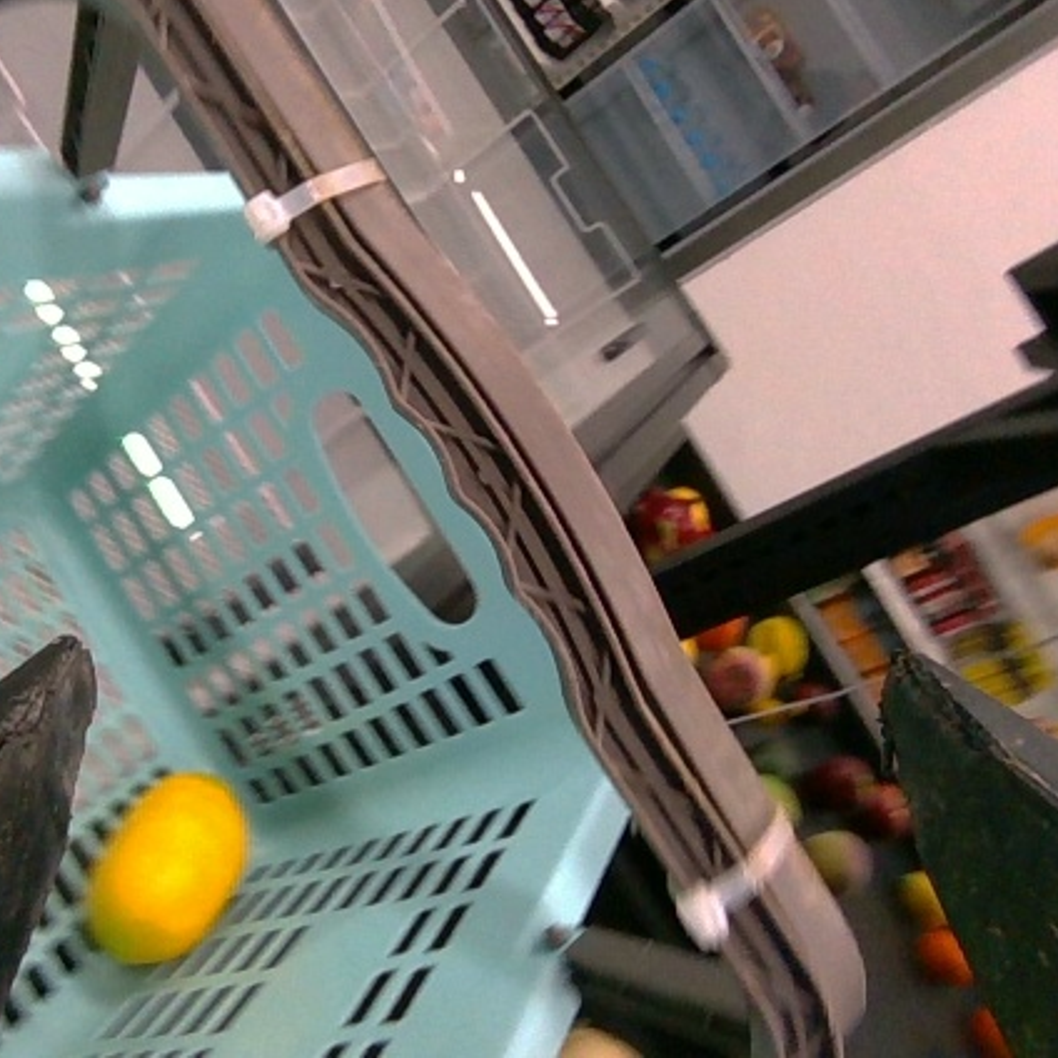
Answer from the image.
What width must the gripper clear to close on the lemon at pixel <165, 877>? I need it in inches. Around 2 in across.
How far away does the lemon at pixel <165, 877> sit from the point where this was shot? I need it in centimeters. The camera is 38 cm from the lemon at pixel <165, 877>.
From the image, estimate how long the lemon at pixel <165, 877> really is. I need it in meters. Somewhere around 0.08 m.
